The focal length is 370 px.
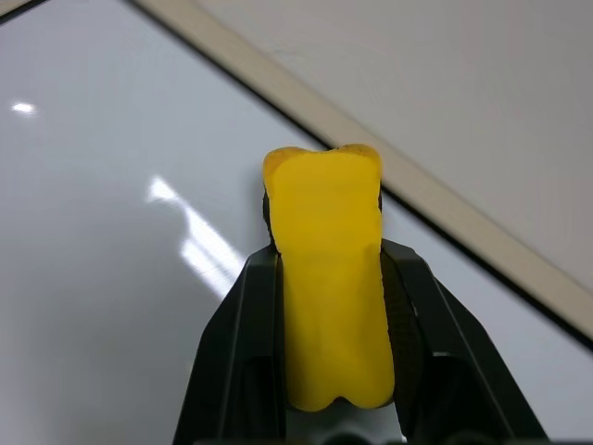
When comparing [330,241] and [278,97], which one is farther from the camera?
[278,97]

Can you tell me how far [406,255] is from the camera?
0.289 feet

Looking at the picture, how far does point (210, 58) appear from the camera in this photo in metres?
0.13

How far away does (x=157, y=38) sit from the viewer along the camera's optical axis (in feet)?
0.44

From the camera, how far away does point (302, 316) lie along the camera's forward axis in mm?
84

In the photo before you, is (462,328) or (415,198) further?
(415,198)

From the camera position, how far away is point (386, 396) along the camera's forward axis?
8.1cm

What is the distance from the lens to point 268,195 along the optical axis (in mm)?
99

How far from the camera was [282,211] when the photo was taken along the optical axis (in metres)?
0.09

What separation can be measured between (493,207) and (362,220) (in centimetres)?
5.7

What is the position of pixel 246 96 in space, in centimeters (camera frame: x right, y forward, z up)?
(-1.6, 12.7, 4.4)

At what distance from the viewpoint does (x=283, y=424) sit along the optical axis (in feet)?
0.23

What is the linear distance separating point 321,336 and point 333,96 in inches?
3.55

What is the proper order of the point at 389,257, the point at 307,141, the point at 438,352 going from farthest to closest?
1. the point at 307,141
2. the point at 389,257
3. the point at 438,352

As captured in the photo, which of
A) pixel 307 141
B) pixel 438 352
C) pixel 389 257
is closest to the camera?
pixel 438 352

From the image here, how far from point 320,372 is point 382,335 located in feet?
0.06

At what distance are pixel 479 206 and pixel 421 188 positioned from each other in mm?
21

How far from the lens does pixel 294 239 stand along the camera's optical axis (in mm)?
90

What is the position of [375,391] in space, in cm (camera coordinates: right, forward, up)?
(1.9, 8.1, -3.8)

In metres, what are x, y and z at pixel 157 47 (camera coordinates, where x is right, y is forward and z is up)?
(-0.049, 0.134, 0.064)

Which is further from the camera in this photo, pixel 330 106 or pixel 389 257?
pixel 330 106

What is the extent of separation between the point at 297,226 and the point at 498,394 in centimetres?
5.3
